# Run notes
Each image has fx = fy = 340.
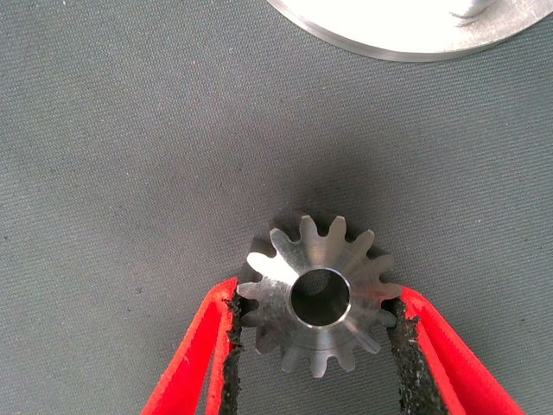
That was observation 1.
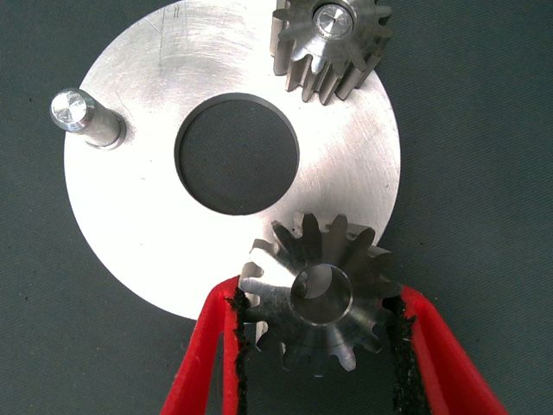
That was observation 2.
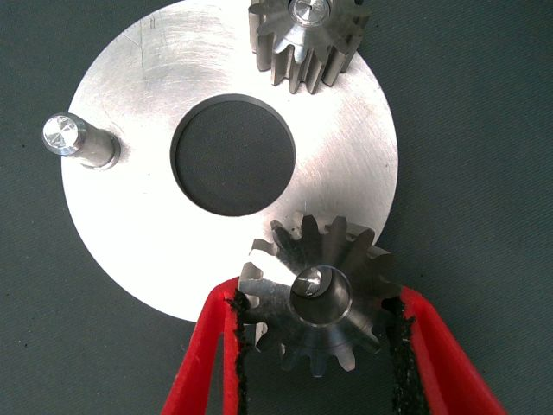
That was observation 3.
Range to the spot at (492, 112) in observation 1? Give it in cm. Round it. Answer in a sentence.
Seen from the camera, the spot at (492, 112) in observation 1 lies at a depth of 11 cm.

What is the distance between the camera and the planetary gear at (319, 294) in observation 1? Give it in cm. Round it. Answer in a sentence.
The distance between the lens and the planetary gear at (319, 294) in observation 1 is 9 cm.

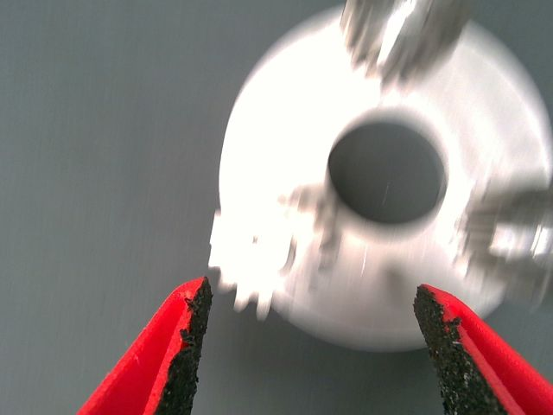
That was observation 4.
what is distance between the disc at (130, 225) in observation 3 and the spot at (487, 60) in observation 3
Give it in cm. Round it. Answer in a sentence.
The distance of the disc at (130, 225) in observation 3 from the spot at (487, 60) in observation 3 is about 17 cm.

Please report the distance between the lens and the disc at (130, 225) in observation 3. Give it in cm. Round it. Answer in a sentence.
The range from the camera to the disc at (130, 225) in observation 3 is 13 cm.

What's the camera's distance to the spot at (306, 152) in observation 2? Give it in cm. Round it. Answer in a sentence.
The distance between the lens and the spot at (306, 152) in observation 2 is 14 cm.

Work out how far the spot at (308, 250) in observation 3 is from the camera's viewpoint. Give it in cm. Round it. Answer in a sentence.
The distance from the camera to the spot at (308, 250) in observation 3 is 8 cm.

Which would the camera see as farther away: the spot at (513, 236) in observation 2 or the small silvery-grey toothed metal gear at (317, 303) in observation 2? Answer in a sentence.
Of the spot at (513, 236) in observation 2 and the small silvery-grey toothed metal gear at (317, 303) in observation 2, the camera is farther from the spot at (513, 236) in observation 2.

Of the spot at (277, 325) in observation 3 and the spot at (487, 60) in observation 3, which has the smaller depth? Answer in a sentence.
Of the spot at (277, 325) in observation 3 and the spot at (487, 60) in observation 3, the camera is closer to the spot at (277, 325) in observation 3.

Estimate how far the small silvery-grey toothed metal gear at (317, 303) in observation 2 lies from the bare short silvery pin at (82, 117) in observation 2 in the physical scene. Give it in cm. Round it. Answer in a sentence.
The small silvery-grey toothed metal gear at (317, 303) in observation 2 lies at a distance from the bare short silvery pin at (82, 117) in observation 2 of about 9 cm.

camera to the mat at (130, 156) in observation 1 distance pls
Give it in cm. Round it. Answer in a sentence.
Looking through the camera, the mat at (130, 156) in observation 1 is about 10 cm away.

